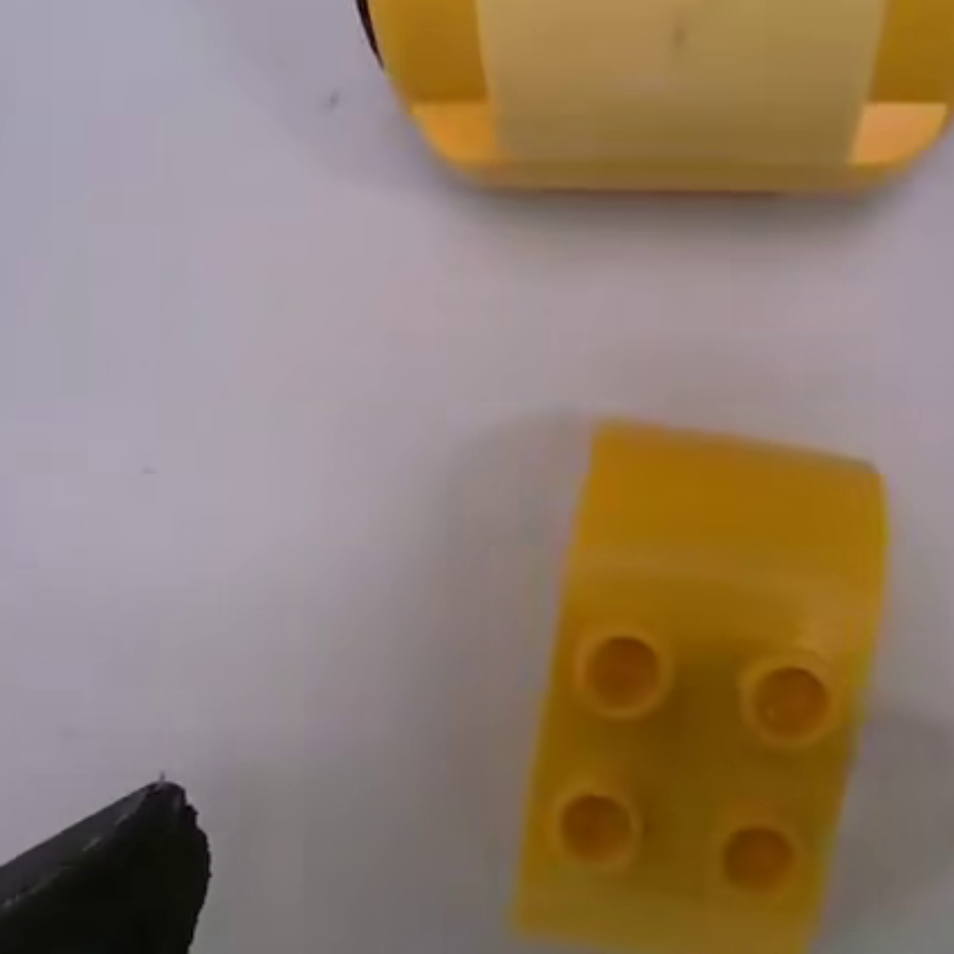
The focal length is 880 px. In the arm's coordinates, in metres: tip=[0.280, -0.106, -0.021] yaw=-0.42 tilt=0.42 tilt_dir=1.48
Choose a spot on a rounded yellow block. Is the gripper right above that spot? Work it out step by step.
Rounded yellow block: at (676, 81)
Spot straight below the gripper: (614, 836)
Gap right in the image ≈ 0.007 m
Gap up in the image ≈ 0.072 m
Image right, in the arm's axes = (cos(yaw), sin(yaw)) = (cos(-0.42), sin(-0.42)) = (0.913, -0.408)
Image up, in the arm's axes = (-sin(yaw), cos(yaw)) = (0.408, 0.913)
Move = gap right · image right + gap up · image up = 0.007 · (0.913, -0.408) + 0.072 · (0.408, 0.913) = (0.036, 0.063) m
Target = tip + move = (0.280, -0.106) + (0.036, 0.063) = (0.316, -0.043) m
Length of the move = √(0.036² + 0.063²) = 0.073 m
Lined up (within 0.02 m)? 0.073 ≥ 0.02, so no
